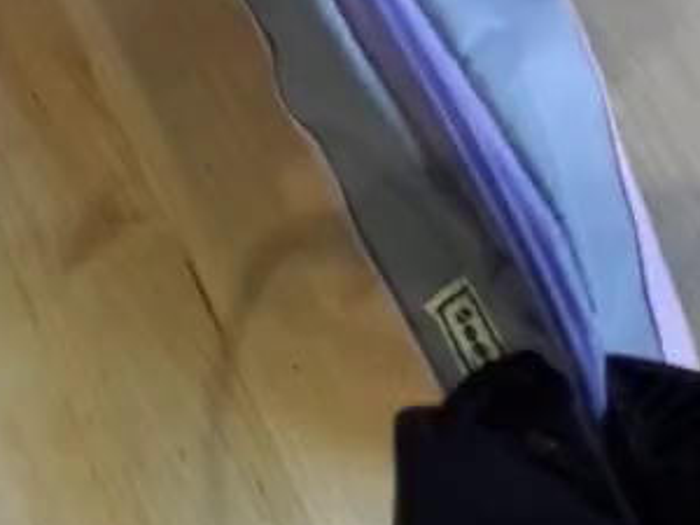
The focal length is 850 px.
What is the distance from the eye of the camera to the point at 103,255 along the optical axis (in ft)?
1.050

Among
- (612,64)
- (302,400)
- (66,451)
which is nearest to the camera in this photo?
(612,64)

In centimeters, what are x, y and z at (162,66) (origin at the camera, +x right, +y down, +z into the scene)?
(-6.8, -7.0, 31.7)

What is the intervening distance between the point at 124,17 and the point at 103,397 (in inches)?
5.51

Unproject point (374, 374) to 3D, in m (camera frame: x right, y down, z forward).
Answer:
(0.009, 0.039, 0.290)

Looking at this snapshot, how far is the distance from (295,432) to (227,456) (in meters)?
0.027

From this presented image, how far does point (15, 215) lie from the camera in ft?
1.084

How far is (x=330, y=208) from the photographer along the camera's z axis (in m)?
0.297

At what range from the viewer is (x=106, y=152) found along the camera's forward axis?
321 mm

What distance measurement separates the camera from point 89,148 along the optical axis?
32.3cm

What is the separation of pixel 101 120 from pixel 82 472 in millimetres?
132

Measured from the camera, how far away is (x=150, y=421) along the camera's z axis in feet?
1.022

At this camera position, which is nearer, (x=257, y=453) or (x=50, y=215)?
(x=257, y=453)

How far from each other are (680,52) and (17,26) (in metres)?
0.239

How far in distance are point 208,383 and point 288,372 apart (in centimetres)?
3.1

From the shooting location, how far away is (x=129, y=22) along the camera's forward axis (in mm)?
321

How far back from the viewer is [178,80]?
0.315m

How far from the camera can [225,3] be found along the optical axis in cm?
31.2

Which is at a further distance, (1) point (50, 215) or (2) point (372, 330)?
(1) point (50, 215)

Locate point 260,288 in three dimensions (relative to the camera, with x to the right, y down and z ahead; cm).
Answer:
(-3.2, 0.9, 30.3)

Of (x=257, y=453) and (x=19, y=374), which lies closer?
(x=257, y=453)

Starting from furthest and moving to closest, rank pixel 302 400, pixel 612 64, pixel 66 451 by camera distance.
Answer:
pixel 66 451 → pixel 302 400 → pixel 612 64

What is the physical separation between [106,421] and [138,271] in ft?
0.188
